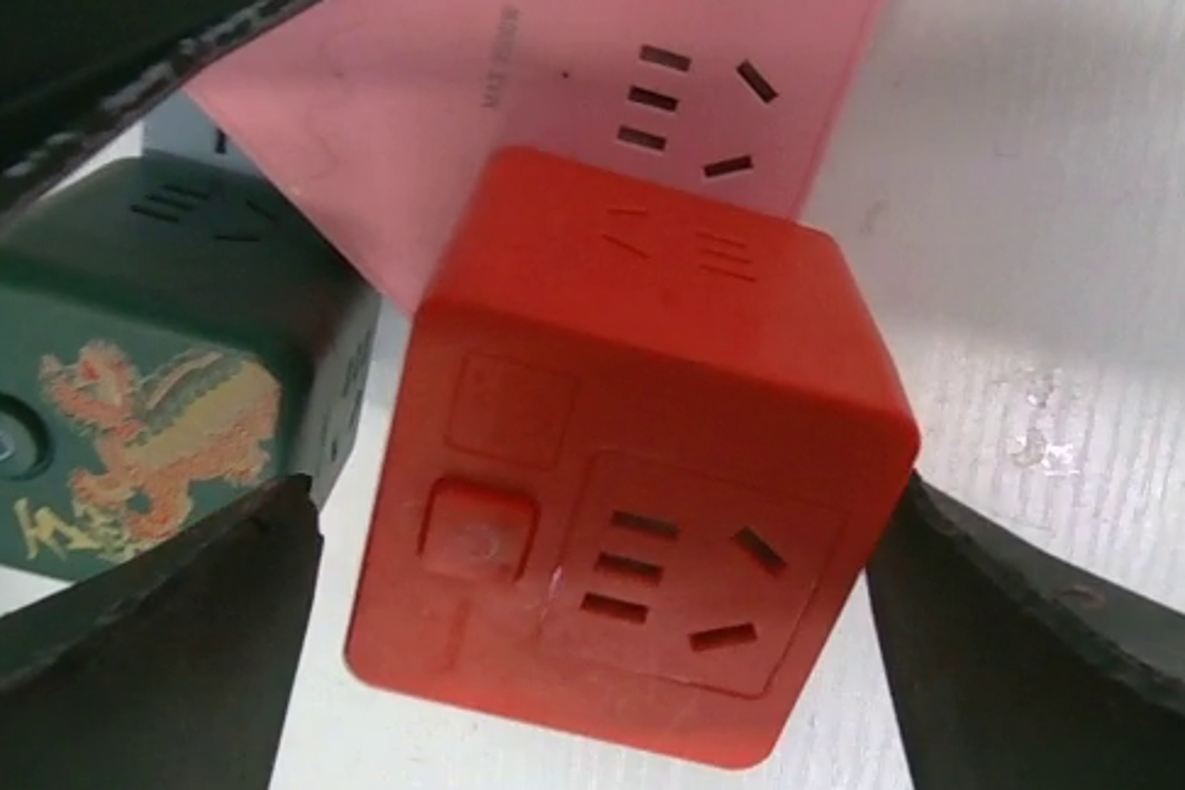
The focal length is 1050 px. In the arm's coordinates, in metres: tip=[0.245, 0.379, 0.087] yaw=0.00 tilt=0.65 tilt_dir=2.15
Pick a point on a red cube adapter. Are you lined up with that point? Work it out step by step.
Red cube adapter: at (635, 459)
Going straight down, the gripper lands at: (588, 483)
Offset right in the picture ≈ 0.018 m
Offset up in the picture ≈ 0.019 m
Picture right, in the arm's axes = (cos(yaw), sin(yaw)) = (cos(0.00), sin(0.00)) = (1.000, 0.000)
Picture up, in the arm's axes = (-sin(yaw), cos(yaw)) = (0.000, 1.000)
Move = offset right × picture right + offset up × picture up = 0.018 × (1.000, 0.000) + 0.019 × (0.000, 1.000) = (0.018, 0.019) m
Target = tip + move = (0.245, 0.379) + (0.018, 0.019) = (0.263, 0.398) m
Distance to move = √(0.018² + 0.019²) = 0.026 m
Lined up (within 0.02 m)? 0.026 ≥ 0.02, so no
